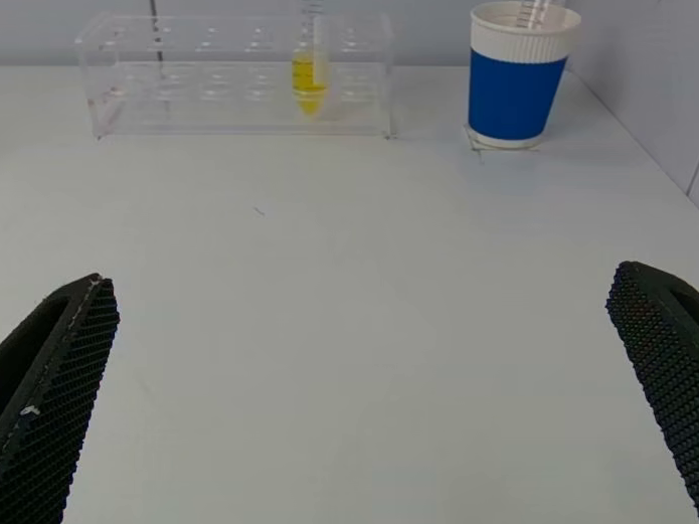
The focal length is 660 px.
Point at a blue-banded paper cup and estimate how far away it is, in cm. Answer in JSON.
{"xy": [520, 54], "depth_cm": 45.0}
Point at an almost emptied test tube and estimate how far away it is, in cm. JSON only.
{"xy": [310, 62], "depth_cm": 49.4}
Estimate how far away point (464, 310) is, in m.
0.348
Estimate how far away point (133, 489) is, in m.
0.259
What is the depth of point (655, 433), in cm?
28.1
